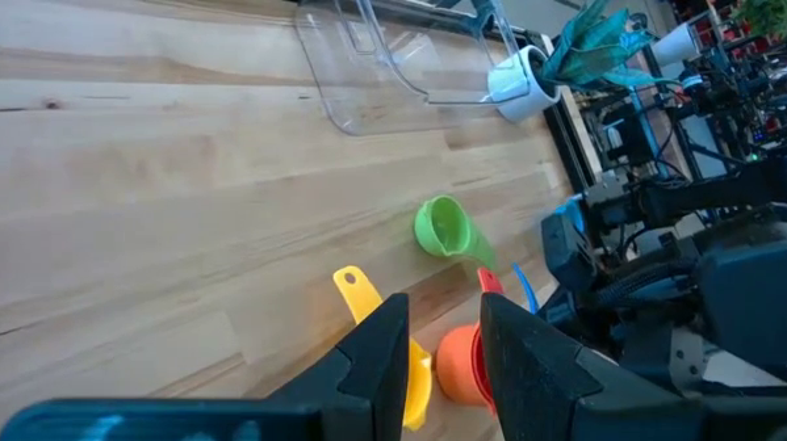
Am I, at my fingertips, closer than 20 centimeters to the green cup? -> no
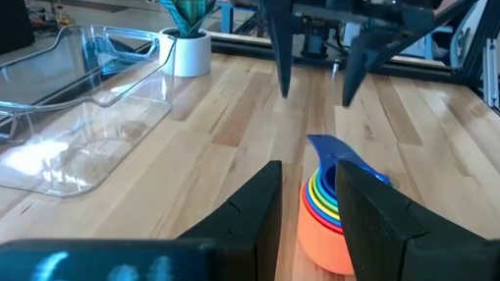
Am I, at my fingertips, closer than 20 centimeters to the handle at column 8, row 114? -> no
